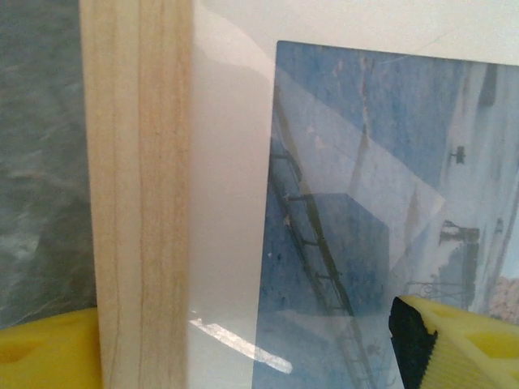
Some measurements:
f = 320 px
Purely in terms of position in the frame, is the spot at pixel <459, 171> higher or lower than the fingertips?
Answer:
Higher.
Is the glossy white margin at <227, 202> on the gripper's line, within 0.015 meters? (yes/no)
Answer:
No.
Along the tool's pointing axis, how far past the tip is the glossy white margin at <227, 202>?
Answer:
Roughly 0.008 meters.
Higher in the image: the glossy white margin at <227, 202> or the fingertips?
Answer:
The glossy white margin at <227, 202>.
